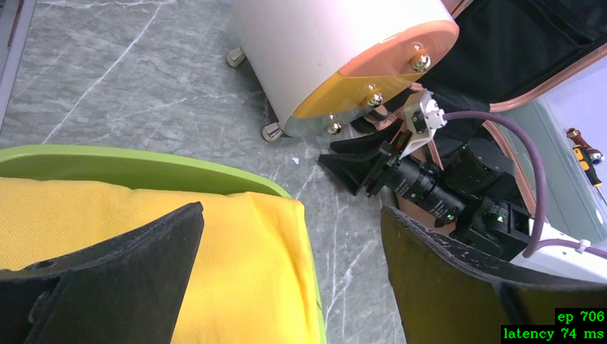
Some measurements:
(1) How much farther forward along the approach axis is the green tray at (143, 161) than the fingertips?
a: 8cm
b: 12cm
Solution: a: 8cm
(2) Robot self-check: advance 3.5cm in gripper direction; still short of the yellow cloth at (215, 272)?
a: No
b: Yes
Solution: a: No
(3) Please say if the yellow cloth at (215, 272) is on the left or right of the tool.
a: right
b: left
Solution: b: left
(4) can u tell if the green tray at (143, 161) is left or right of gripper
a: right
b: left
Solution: b: left
